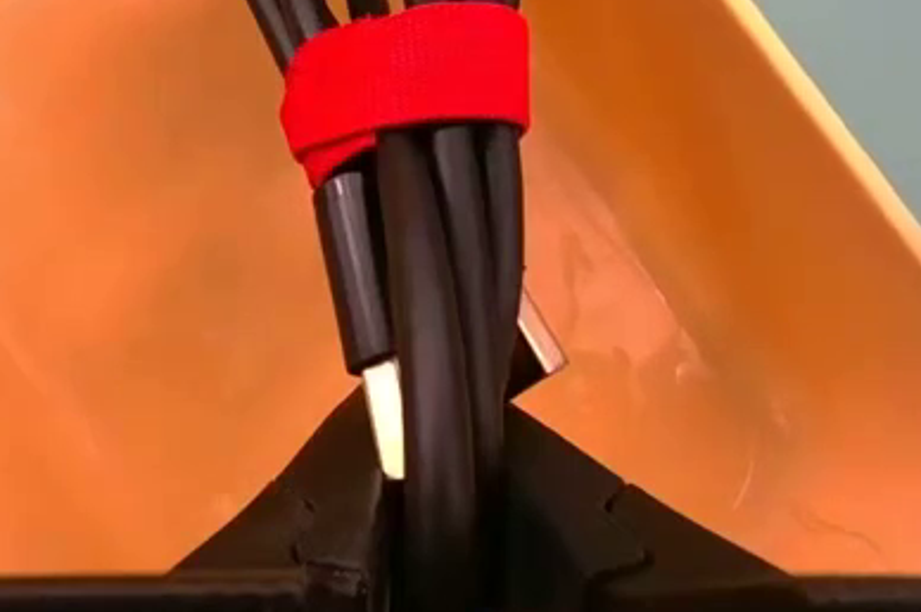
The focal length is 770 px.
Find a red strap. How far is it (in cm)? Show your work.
Position in the image: (402, 81)
Endpoints: (280, 117), (528, 51)
Size in pixels = √((528 - 280)² + (117 - 51)²) = 257 px
Physical size ≈ 2.8 cm
Distance from the camera = focal length · physical size / size in pixels = 770 · 2.8 / 257 = 8.4 cm
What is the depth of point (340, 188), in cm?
8.2
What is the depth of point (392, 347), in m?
0.081
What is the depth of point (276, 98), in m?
0.154
